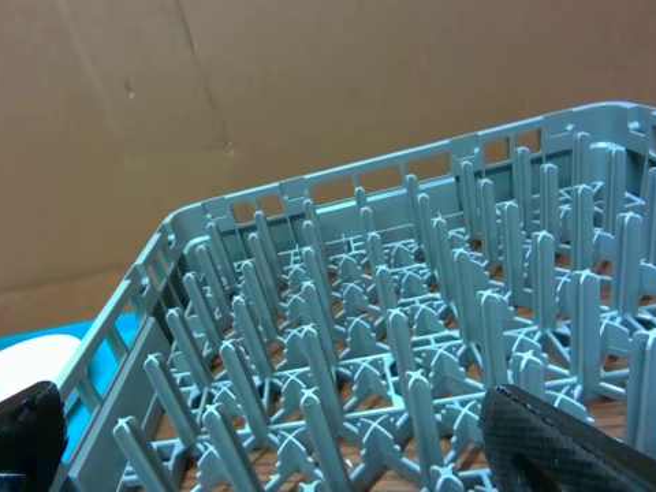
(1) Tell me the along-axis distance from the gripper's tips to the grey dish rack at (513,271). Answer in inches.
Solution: 10 inches in the pointing direction.
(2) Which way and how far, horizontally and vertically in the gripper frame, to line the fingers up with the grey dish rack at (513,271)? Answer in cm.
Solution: To center the grey dish rack at (513,271) on the tool axis, the gripper moves 19 centimeters right and 10 centimeters down.
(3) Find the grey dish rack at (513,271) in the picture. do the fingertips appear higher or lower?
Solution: In the picture, the fingertips appear lower than the grey dish rack at (513,271).
